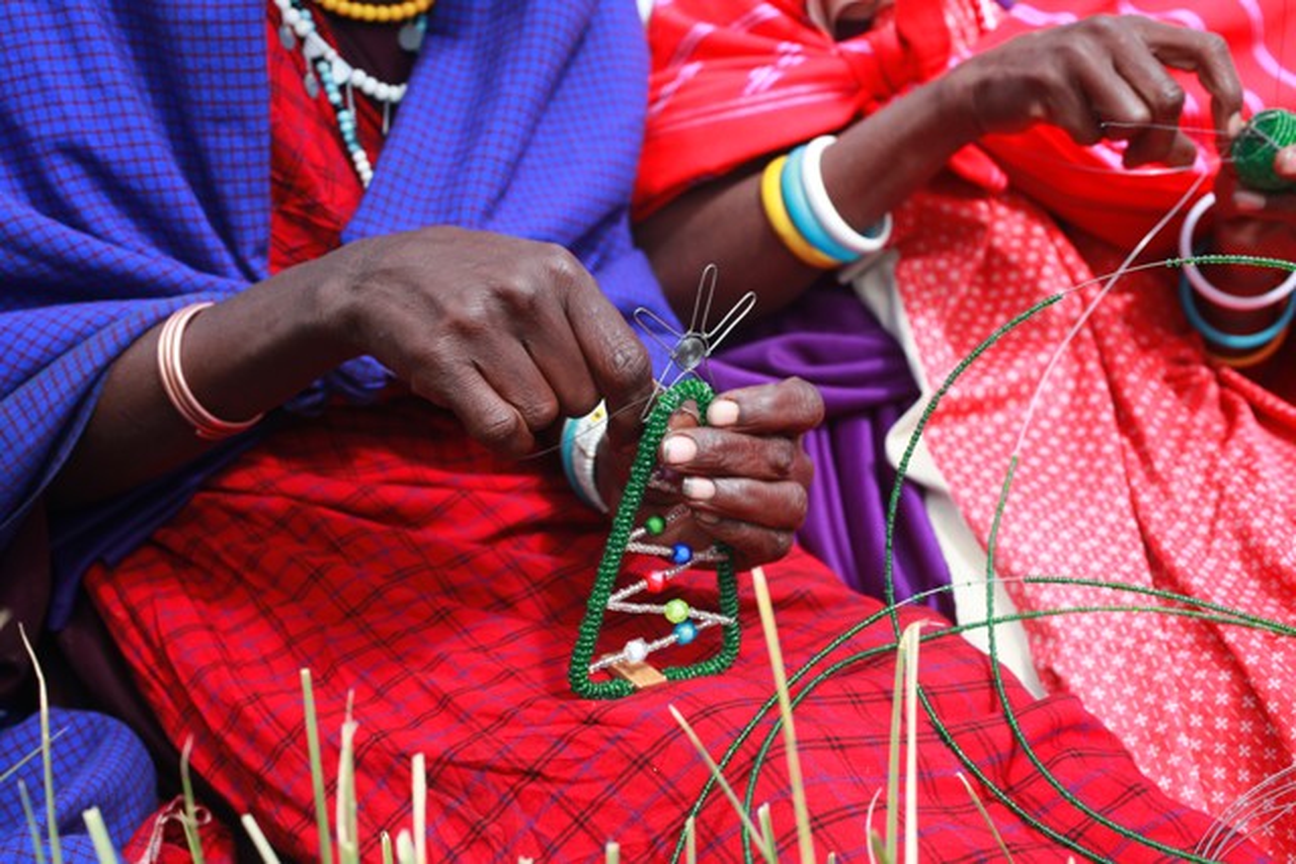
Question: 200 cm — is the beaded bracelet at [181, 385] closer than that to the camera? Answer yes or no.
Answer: Yes

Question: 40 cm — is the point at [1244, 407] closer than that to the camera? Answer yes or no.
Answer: No

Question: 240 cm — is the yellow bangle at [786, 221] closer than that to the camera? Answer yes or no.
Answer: Yes

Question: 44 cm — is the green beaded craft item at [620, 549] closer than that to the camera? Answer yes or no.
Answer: No

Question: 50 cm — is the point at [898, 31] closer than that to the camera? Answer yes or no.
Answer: No

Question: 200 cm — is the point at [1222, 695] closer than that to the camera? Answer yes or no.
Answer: Yes

